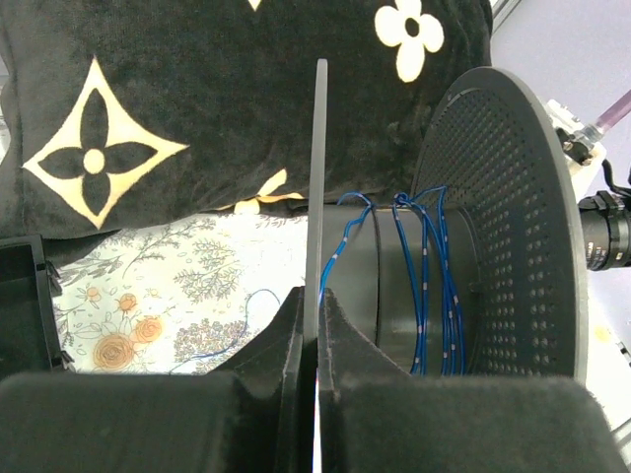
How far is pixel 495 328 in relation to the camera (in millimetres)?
136

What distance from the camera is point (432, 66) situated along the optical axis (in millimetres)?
501

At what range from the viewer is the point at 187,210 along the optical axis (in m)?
0.473

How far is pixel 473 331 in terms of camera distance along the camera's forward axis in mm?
148

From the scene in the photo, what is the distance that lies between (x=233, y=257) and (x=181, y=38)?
258 mm

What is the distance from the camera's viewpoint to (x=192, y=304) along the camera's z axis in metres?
0.496

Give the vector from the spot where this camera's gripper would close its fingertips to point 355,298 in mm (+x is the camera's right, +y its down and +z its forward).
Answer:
(15, 2, 4)

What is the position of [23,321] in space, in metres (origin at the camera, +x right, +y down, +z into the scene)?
(-0.298, 0.087, 0.429)

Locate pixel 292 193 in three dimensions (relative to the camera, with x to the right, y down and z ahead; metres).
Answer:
(-0.029, -0.054, 0.539)

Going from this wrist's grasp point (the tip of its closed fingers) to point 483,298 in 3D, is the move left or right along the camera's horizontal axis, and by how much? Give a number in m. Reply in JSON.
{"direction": "right", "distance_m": 0.059}

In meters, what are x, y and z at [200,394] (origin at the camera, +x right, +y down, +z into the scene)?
(-0.009, 0.012, 0.033)

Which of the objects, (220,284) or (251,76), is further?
(220,284)

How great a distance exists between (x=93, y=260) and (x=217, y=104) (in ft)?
0.759

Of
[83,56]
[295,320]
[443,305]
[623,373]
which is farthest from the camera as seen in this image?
[623,373]

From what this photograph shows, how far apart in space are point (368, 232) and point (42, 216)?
38.6 centimetres

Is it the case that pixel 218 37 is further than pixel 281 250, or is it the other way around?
pixel 281 250

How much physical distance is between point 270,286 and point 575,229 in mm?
457

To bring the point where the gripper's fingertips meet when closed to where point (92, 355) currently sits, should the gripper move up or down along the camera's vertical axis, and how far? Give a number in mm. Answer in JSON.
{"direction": "down", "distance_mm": 103}

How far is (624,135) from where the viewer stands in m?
0.692

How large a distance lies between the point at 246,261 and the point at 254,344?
0.455m

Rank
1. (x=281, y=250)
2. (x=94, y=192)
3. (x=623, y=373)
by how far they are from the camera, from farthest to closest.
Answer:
(x=623, y=373) > (x=281, y=250) > (x=94, y=192)

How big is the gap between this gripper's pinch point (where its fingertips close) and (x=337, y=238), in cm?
2.4

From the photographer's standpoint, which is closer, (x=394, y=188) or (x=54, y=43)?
(x=54, y=43)

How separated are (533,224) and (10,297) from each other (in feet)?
1.626

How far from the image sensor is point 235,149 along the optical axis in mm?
436

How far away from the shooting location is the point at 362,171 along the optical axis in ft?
1.745

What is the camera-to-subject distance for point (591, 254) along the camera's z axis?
0.312 m
